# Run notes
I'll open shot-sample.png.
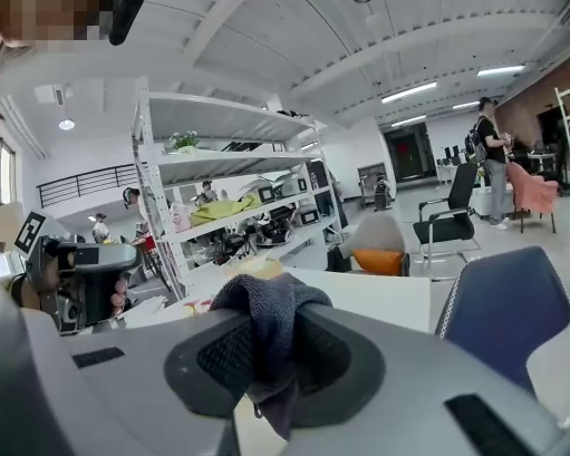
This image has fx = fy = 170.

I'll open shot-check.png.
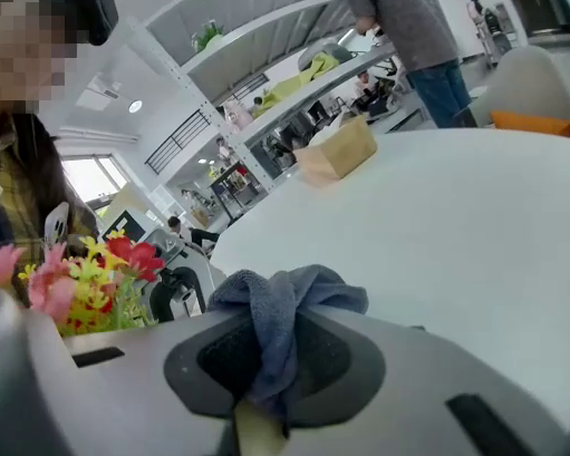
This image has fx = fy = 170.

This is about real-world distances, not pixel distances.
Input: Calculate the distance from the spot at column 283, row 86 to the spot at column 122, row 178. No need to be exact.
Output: About 720cm
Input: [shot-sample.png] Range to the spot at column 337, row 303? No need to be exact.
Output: About 43cm
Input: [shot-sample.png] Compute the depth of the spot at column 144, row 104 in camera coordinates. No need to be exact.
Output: About 62cm
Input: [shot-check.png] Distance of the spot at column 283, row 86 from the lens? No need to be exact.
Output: About 77cm
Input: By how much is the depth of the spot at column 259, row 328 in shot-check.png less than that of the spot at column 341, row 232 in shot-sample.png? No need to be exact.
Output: 215cm
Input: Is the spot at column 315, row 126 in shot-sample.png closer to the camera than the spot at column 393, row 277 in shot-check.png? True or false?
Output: False
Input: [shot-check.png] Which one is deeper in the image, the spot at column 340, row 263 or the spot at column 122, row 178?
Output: The spot at column 122, row 178
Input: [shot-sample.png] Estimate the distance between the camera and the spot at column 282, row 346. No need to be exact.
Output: About 9cm
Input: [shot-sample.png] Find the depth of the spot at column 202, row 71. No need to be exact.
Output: About 132cm
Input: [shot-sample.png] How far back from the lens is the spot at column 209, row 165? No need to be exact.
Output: About 115cm
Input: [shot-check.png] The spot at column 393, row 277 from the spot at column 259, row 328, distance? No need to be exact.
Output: About 12cm
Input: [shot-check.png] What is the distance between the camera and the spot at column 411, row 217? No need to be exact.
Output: About 16cm
